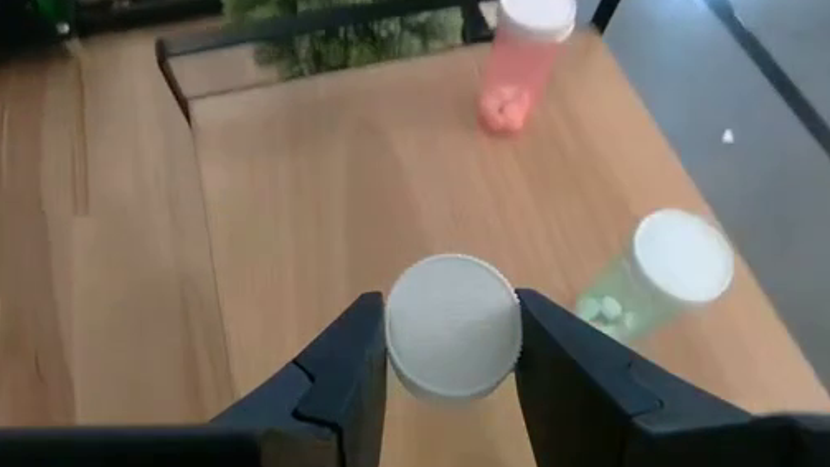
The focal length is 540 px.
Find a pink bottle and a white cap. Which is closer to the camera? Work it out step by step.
Pink bottle: at (535, 0), depth ≈ 18.3 cm
White cap: at (451, 314), depth ≈ 9.5 cm
Compare the depths: 9.5 < 18.3
Closer to the camera: white cap
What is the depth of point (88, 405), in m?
0.307
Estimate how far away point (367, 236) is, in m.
0.204
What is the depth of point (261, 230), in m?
0.202
